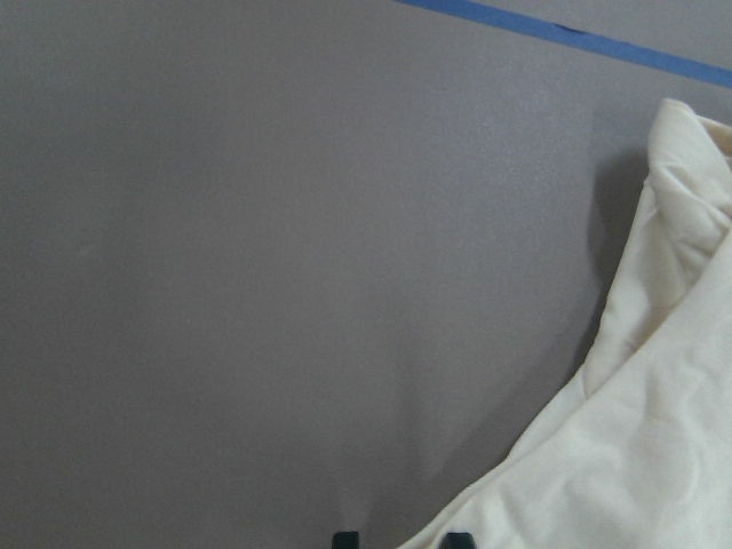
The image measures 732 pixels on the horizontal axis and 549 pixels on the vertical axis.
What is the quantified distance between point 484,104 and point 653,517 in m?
0.154

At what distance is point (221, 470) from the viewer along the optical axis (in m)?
0.160

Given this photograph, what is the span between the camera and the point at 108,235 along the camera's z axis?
175mm

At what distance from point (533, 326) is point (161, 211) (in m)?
0.135

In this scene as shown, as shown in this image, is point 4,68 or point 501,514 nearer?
point 501,514

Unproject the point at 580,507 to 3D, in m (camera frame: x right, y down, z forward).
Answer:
(0.062, 0.067, 0.154)

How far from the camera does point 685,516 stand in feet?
0.504

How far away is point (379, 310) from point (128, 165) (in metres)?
0.100

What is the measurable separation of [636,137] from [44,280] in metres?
0.226

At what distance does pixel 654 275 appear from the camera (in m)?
0.192

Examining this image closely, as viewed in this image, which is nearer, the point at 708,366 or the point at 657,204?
the point at 708,366

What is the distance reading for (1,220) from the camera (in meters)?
0.171

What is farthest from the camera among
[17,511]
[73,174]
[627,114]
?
[627,114]

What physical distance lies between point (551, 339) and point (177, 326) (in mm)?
127

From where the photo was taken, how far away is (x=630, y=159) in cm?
21.5

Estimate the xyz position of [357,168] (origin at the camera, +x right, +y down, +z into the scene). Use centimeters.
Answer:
(-0.3, -4.0, 19.6)

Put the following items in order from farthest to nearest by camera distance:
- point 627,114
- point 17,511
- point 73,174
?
point 627,114 > point 73,174 > point 17,511

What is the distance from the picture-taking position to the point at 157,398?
163 millimetres

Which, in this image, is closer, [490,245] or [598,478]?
[598,478]

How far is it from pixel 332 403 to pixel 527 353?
0.070 metres

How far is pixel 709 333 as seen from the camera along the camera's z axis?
0.167 m

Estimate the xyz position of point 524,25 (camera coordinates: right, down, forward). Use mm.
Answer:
(66, -106, 224)

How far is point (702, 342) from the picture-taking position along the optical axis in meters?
0.166
